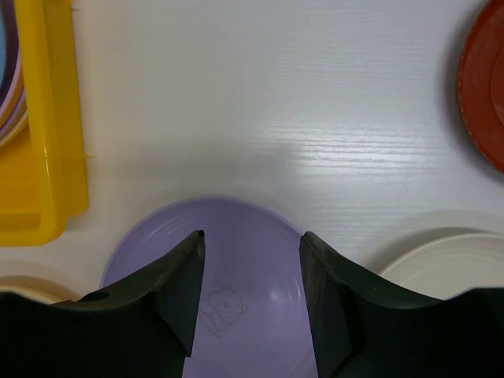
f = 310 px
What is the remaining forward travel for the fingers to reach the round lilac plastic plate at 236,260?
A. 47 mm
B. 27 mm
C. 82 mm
A. 47 mm
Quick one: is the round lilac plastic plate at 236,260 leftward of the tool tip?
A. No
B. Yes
B. Yes
